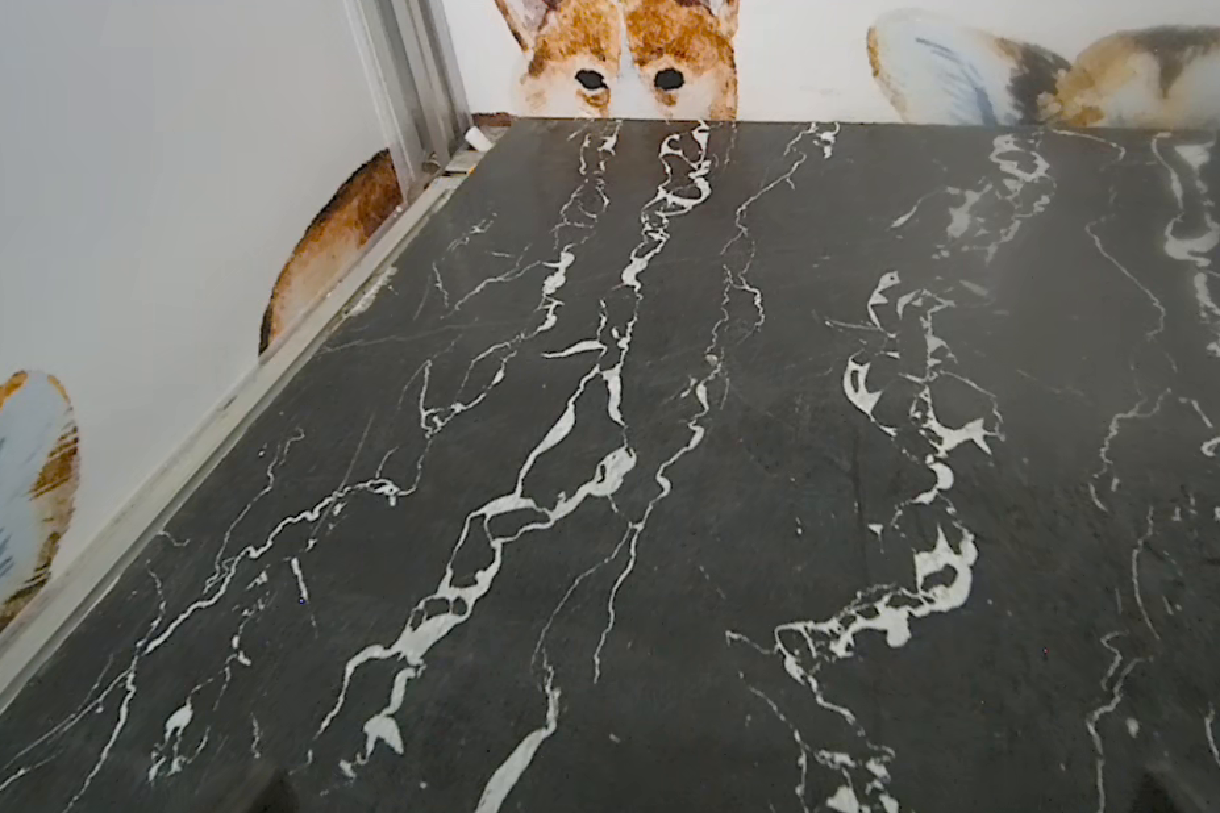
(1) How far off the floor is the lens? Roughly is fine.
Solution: approximately 203 mm
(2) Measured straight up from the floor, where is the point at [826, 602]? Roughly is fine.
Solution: approximately 0 mm
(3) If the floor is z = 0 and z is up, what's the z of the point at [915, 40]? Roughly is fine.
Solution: approximately 32 mm
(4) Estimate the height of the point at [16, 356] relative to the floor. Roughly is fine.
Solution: approximately 31 mm
